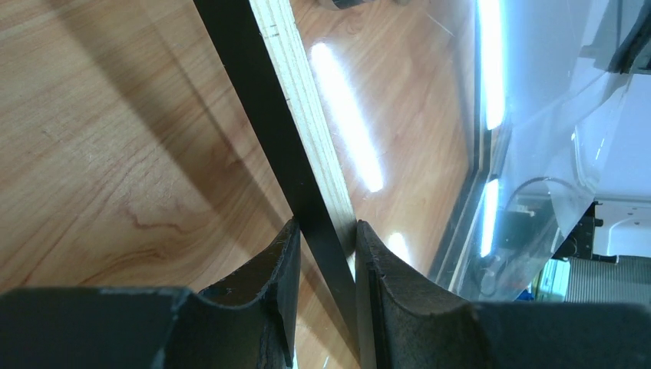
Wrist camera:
Depth estimate for the point at [221, 353], please.
A: 4.4 centimeters
B: 9.0 centimeters
A

What is the distance between the camera and the point at [457, 177]?
A: 42.5 centimeters
B: 27.1 centimeters
C: 17.2 centimeters
A

What's the camera's distance to the point at [160, 177]?
A: 12.3 centimeters
B: 7.3 centimeters
A

What distance is the point at [367, 293] from the camera at?
A: 2.4 centimeters
B: 6.0 centimeters
C: 9.5 centimeters
D: 3.8 centimeters
C

Could you work out the distance between the point at [457, 177] and the point at [367, 293]?
A: 73.4 centimeters
B: 36.6 centimeters
B

Does the camera see the point at [38, 59] from a shorter distance than the point at [265, 197]?
A: No
B: Yes
B

